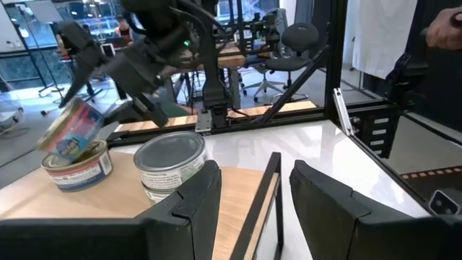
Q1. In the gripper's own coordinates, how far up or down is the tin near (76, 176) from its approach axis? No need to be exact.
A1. Down: 4 in.

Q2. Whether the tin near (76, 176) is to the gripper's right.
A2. No.

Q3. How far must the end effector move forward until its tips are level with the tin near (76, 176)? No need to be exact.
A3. 7 in.

